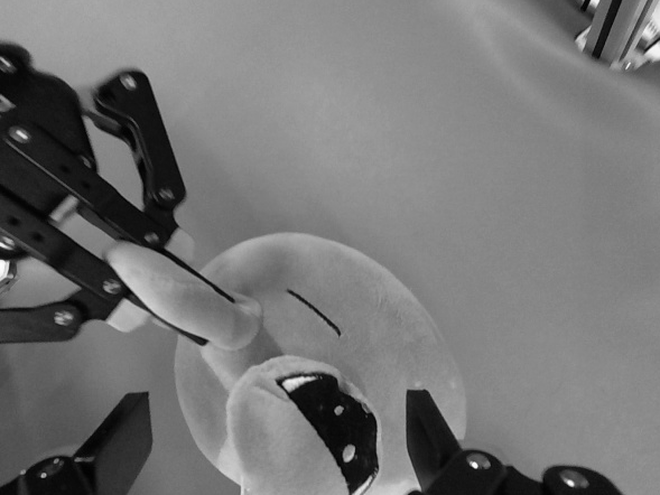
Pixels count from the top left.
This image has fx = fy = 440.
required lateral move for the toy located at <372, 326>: right
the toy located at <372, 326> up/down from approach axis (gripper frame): up 1.2 cm
